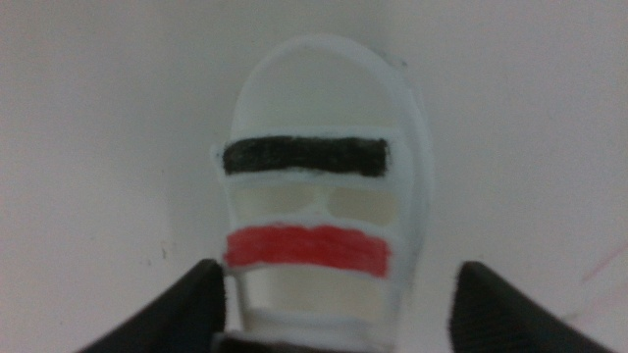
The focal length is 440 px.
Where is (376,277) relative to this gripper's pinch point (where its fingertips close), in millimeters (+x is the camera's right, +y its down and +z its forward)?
(8, -10, -18)

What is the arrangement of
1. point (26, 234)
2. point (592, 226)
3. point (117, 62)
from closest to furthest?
point (592, 226) → point (117, 62) → point (26, 234)

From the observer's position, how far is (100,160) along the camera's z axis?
165mm

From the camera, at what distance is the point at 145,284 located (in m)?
0.17

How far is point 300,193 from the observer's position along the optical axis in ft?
0.33

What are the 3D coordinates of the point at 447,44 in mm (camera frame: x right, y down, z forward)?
(39, -38, 124)

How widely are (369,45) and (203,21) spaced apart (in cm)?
5.4

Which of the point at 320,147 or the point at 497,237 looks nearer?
the point at 320,147

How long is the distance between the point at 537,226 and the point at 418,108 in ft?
0.16

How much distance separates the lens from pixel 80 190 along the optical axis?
0.560 feet

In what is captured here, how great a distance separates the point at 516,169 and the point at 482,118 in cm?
1.7

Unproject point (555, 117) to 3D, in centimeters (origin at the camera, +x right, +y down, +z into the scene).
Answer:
(6.7, -1.7, 12.1)

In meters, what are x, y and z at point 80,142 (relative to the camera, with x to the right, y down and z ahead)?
(-0.084, -0.013, 0.166)

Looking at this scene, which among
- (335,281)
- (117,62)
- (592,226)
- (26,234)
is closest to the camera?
(335,281)

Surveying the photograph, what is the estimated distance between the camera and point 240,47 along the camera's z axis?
0.459 ft

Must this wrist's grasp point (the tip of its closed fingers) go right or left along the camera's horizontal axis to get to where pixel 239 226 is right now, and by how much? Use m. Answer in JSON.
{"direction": "left", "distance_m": 0.024}

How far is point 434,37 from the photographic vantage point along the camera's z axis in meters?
0.12

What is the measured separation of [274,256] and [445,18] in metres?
0.08

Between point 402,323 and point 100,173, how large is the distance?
0.12 metres

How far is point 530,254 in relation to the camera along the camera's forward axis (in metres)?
0.13

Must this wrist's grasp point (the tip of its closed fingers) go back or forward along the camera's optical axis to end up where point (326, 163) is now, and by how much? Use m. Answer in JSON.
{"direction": "back", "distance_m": 0.019}

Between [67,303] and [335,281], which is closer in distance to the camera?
[335,281]

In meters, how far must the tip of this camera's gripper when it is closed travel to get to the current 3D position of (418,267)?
0.04

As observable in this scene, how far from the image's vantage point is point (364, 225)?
101mm

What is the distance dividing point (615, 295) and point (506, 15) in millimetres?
84

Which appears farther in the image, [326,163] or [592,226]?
[592,226]

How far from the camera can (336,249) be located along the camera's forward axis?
0.10 meters
